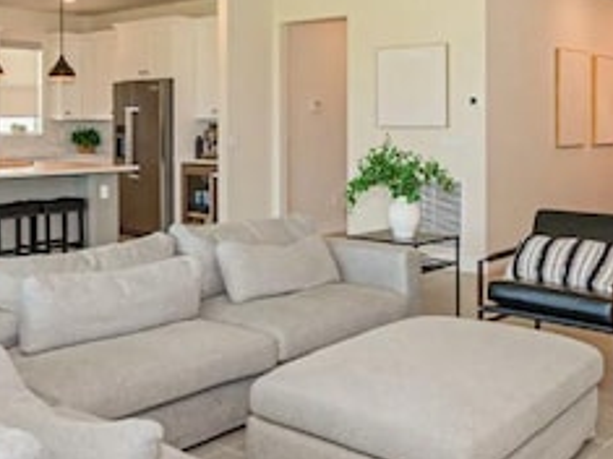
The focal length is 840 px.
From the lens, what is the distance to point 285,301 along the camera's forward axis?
13.6 ft

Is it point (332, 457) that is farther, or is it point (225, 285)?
point (225, 285)

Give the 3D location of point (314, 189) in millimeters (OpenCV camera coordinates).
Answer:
(71, -447, 8797)

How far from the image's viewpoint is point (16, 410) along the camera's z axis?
2.01m

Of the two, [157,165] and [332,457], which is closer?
[332,457]

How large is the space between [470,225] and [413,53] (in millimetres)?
1555

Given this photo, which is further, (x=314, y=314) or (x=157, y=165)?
(x=157, y=165)

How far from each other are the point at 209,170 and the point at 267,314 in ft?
16.7

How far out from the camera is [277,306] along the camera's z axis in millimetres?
4053

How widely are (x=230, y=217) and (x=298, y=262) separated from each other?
3.61 meters

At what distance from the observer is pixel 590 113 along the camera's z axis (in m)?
8.64

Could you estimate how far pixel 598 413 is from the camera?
3.86m

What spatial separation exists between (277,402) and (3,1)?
24.9ft

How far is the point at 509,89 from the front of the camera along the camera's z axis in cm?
718

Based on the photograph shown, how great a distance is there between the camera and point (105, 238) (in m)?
7.24

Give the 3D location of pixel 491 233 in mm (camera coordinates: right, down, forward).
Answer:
(1515, 4, 7054)

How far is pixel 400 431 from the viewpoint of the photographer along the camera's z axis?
9.10ft

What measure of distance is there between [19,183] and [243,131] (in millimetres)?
2124

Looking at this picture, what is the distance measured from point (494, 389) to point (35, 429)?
164cm

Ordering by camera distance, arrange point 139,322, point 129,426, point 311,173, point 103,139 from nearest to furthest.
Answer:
point 129,426
point 139,322
point 311,173
point 103,139

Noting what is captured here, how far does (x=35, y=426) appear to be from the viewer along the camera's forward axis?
1.92m

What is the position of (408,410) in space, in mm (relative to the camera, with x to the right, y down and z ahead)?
(321, 568, 2827)

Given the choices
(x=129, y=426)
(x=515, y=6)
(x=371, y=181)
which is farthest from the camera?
(x=515, y=6)
